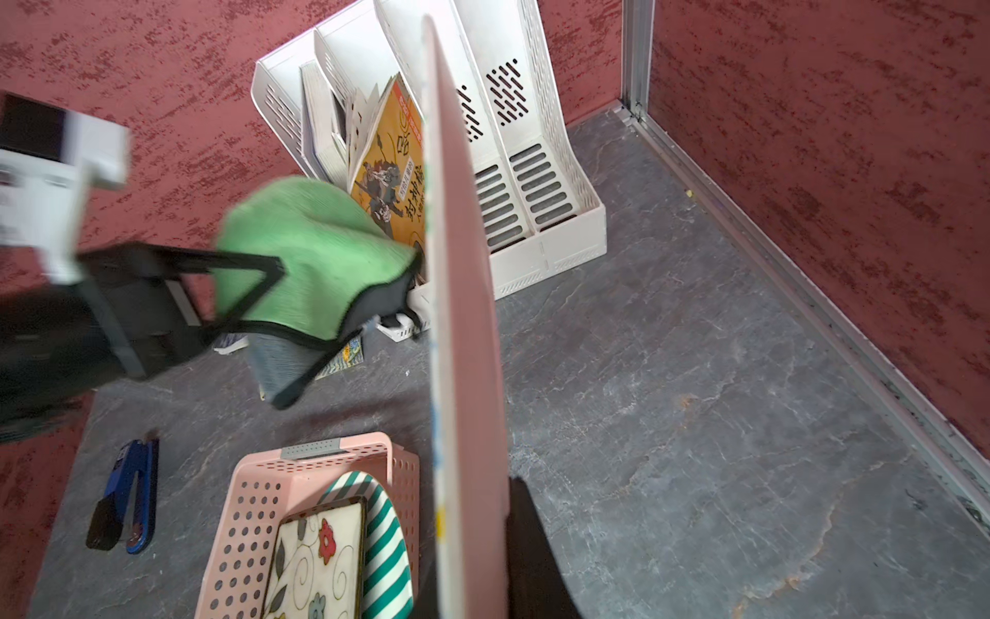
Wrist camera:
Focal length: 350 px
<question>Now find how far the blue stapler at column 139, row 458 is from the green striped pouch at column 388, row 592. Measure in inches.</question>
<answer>20.5</answer>
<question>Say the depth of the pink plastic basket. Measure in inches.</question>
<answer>17.0</answer>
